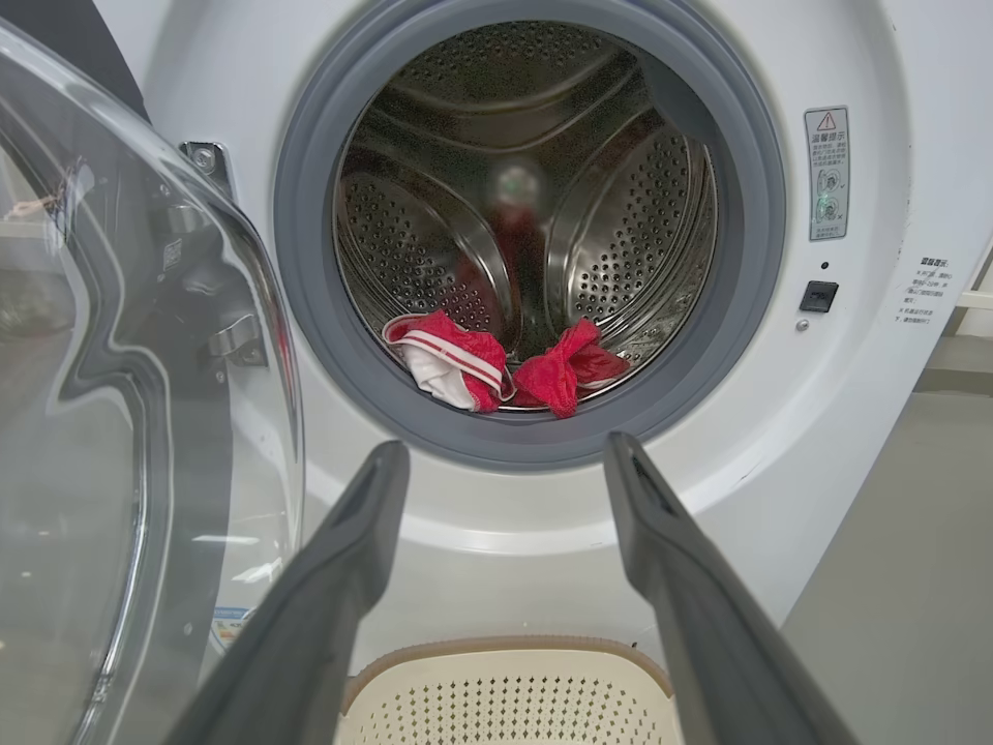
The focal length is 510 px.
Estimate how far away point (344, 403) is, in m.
0.355
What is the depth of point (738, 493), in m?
0.396
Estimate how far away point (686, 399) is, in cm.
37.1
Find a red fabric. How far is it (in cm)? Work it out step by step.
Location: (578, 365)
Endpoints: (528, 405), (599, 346)
Size in the image = √((599 − 528)² + (405 − 346)²) = 92 px
Actual size ≈ 7.9 cm
Depth = focal length × actual size / size in the image = 510 × 7.9 / 92 = 43.8 cm
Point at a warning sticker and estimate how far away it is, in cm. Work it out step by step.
Location: (826, 120)
Endpoints: (826, 108), (832, 238)
Size in the image = √((832 − 826)² + (238 − 108)²) = 130 px
Actual size ≈ 7.8 cm
Depth = focal length × actual size / size in the image = 510 × 7.8 / 130 = 30.6 cm
